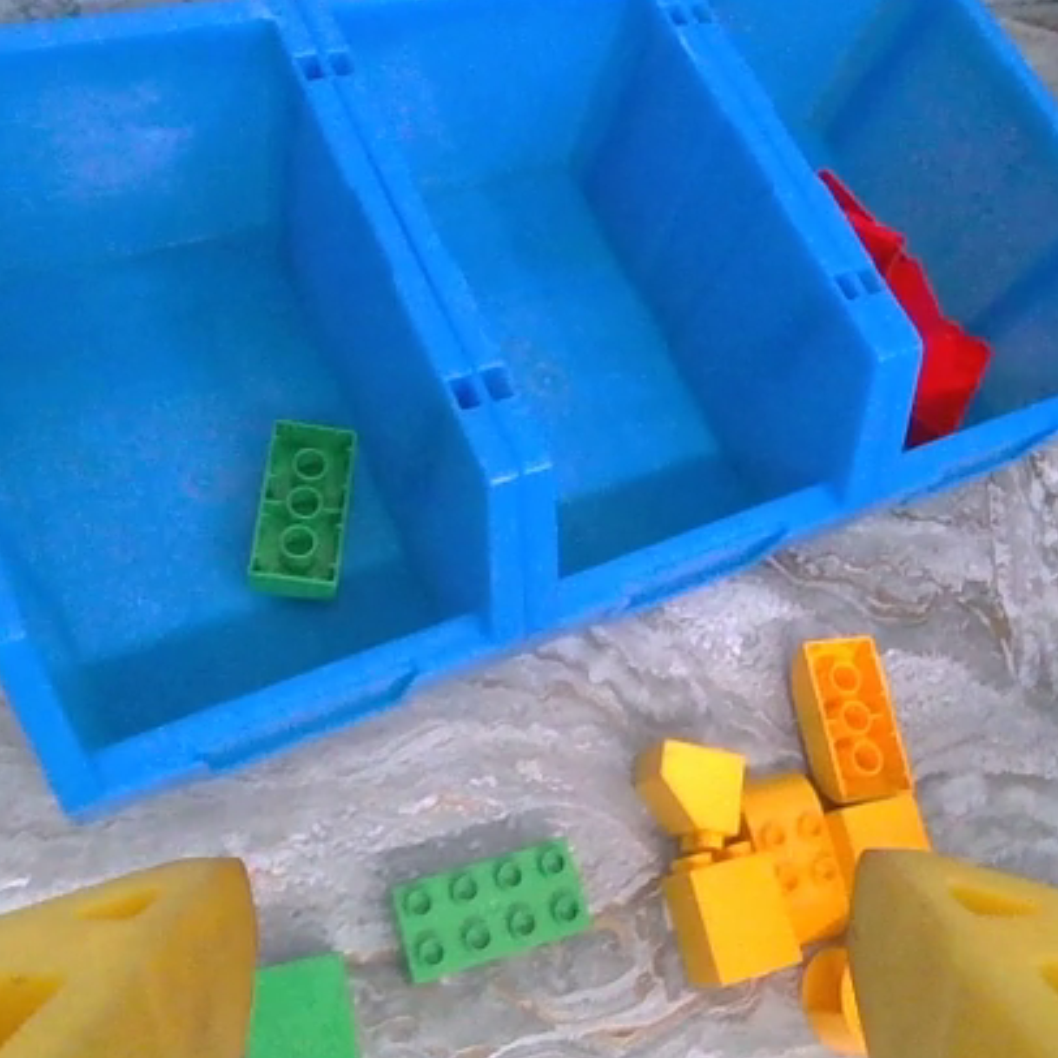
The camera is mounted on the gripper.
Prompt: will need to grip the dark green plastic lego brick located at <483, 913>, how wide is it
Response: 1.2 inches

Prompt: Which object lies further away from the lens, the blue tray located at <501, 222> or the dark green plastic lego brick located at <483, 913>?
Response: the blue tray

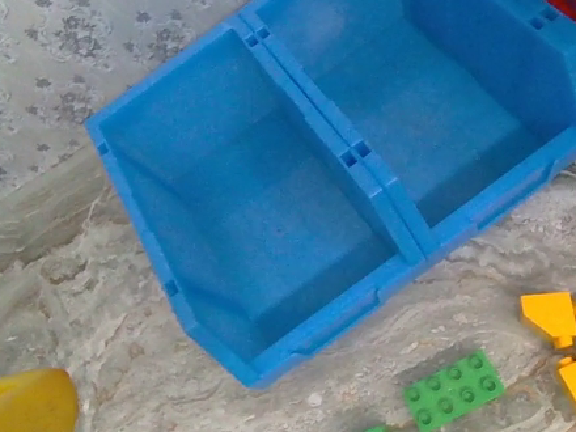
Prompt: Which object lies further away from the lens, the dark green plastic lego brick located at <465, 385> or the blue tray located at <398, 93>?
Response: the blue tray

